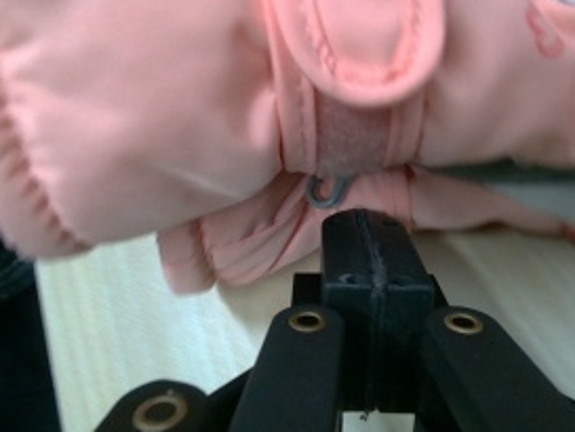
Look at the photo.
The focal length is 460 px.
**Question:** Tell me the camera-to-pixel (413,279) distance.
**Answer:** I'd say 74 mm.

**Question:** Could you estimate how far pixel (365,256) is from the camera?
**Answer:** Approximately 82 mm.

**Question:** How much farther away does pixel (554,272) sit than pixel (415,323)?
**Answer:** by 38 mm

